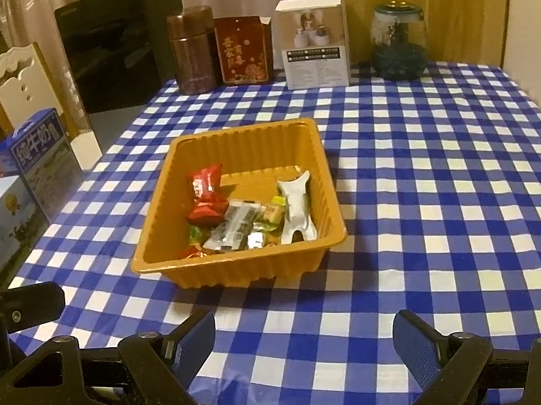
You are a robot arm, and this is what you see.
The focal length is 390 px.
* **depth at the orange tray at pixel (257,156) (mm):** 569
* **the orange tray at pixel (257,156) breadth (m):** 0.214
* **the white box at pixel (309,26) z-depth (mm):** 702
